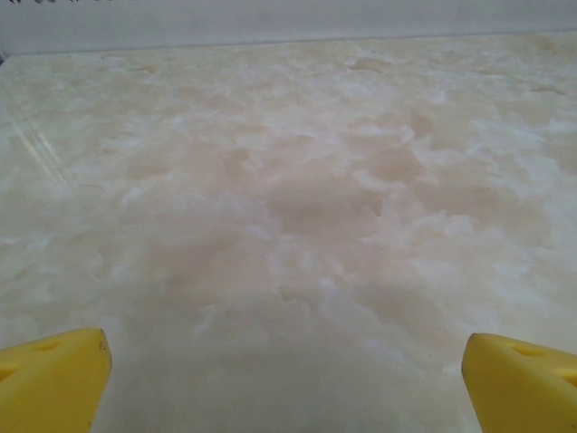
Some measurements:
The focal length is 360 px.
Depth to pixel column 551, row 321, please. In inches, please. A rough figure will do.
about 7 inches

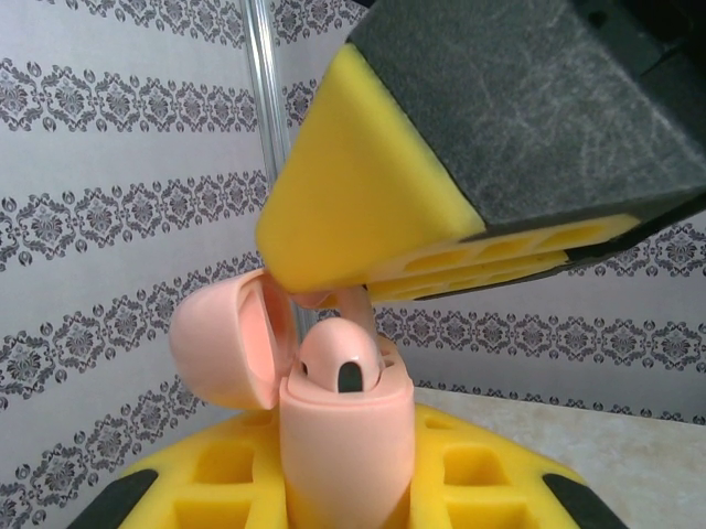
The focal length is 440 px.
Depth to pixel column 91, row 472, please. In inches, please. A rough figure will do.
about 20 inches

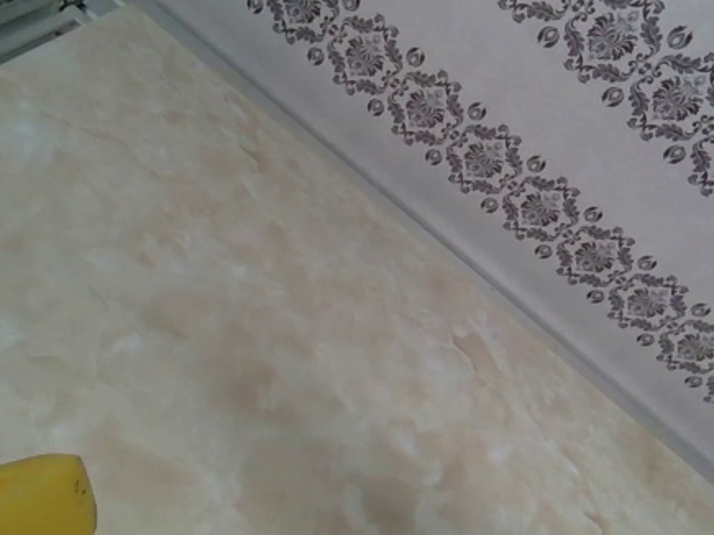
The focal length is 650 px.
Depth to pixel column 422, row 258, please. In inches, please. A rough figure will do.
about 20 inches

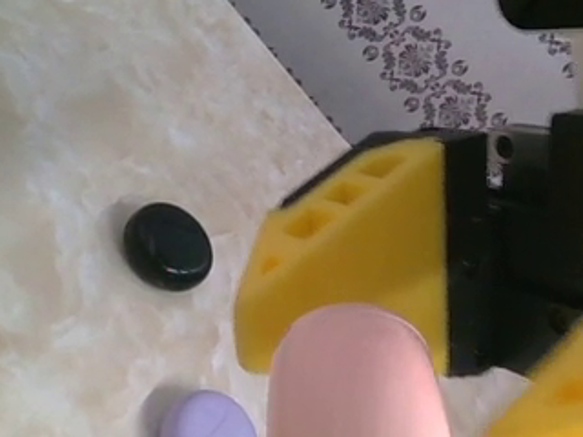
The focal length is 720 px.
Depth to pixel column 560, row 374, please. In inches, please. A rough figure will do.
about 3 inches

